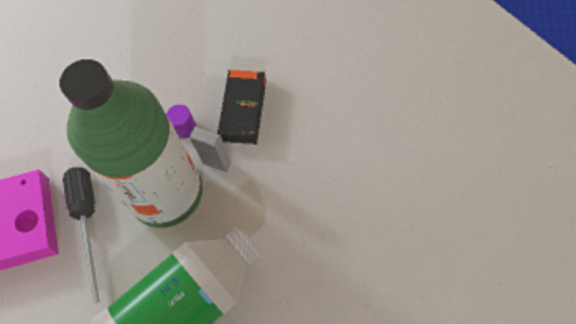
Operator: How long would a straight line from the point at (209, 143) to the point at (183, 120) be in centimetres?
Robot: 6 cm
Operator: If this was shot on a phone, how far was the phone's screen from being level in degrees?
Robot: 22°
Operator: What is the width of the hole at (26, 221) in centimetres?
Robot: 2 cm
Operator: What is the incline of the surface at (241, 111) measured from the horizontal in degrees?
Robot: 0°
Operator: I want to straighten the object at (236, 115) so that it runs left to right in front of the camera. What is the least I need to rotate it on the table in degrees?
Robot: 83°
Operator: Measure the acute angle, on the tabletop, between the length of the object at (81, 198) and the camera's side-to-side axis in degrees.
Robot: 75°
